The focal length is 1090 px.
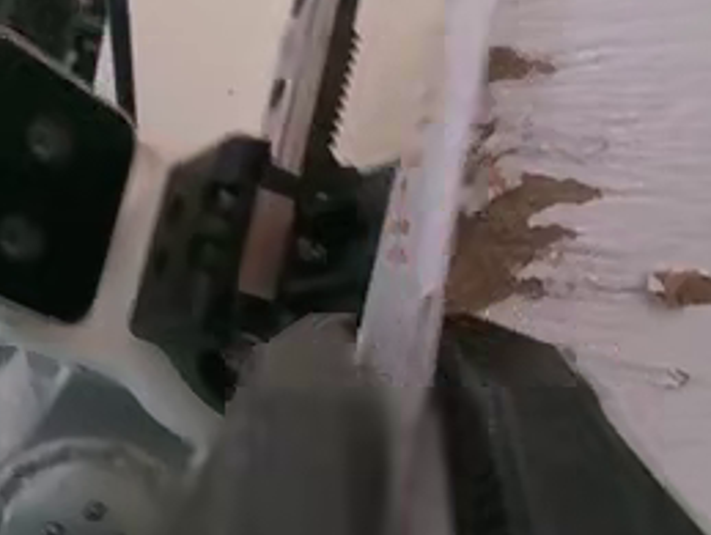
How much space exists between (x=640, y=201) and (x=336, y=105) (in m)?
0.092

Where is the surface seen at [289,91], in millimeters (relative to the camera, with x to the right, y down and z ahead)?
(-12, -31, 192)

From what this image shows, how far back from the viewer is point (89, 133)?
0.180 meters

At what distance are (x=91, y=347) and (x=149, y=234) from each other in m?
0.022

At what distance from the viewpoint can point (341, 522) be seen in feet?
0.215

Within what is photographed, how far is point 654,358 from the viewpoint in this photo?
0.373ft

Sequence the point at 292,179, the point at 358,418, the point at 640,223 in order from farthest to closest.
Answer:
the point at 292,179
the point at 640,223
the point at 358,418

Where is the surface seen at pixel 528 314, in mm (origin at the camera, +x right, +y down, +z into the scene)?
(17, 5, 108)

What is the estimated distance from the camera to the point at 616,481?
0.234 ft

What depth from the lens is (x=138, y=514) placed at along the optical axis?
0.265 meters

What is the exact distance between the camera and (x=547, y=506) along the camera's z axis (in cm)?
6.8

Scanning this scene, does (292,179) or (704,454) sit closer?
(704,454)

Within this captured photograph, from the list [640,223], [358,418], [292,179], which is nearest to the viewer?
[358,418]

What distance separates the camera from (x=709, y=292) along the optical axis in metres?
0.115

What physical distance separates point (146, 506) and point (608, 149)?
0.612 feet

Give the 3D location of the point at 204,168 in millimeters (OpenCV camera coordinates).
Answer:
(-26, -17, 185)

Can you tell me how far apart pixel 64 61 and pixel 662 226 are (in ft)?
0.407

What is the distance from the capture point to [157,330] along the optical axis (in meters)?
0.187

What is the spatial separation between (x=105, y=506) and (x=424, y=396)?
0.192 metres

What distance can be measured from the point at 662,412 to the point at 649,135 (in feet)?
0.094

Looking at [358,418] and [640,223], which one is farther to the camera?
[640,223]

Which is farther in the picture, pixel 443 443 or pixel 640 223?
pixel 640 223

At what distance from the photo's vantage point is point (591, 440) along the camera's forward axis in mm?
74
